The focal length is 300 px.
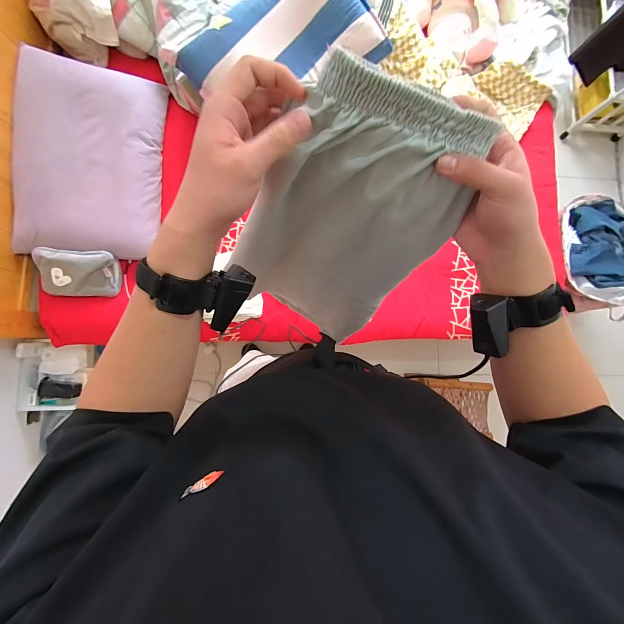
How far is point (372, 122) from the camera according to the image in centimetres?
24.0

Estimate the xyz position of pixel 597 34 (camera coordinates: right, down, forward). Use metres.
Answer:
(1.557, -1.516, 1.617)

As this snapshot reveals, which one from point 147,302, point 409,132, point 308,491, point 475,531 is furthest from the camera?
point 147,302

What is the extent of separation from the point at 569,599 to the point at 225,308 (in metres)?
0.311

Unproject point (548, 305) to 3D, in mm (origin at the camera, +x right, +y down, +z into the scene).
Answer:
(231, -6, 289)

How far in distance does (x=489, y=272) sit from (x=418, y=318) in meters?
0.915

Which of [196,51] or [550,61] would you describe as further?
[550,61]

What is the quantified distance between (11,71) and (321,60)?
112.3 centimetres

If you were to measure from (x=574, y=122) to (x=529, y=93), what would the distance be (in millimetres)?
957

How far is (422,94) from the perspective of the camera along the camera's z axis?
22.1cm

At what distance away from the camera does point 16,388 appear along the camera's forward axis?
1.055 meters

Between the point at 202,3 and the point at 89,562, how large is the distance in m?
1.694

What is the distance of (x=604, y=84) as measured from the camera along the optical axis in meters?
1.674

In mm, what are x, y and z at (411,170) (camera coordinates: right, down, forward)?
(87, -124, 258)

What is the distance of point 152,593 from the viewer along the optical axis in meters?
0.157

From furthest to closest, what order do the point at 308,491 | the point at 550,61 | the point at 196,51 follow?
1. the point at 550,61
2. the point at 196,51
3. the point at 308,491

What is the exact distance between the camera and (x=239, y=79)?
229 mm

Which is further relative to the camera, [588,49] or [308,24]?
[588,49]

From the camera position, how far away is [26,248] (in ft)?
3.336

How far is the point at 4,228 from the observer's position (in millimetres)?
1002

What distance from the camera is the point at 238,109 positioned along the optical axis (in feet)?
0.781

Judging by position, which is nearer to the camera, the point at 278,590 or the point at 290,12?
the point at 278,590

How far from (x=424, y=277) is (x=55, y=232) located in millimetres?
1361
